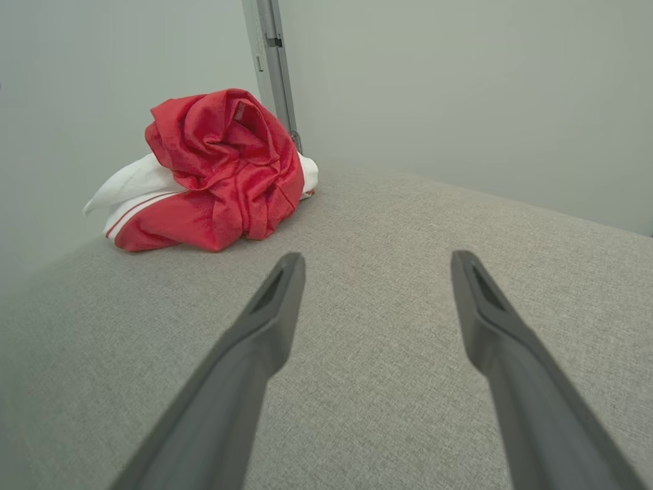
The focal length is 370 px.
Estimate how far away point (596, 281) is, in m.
0.31
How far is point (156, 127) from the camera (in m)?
0.37
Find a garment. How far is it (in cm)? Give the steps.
Pixel: (214, 170)
Opposite edges: (132, 251), (270, 113)
Size in pixels = √((270 − 132)² + (251 − 113)²) = 195 px
True size ≈ 21.1 cm
Distance = focal length × true size / size in pixels = 370 × 21.1 / 195 = 40.0 cm
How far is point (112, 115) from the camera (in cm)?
71.9
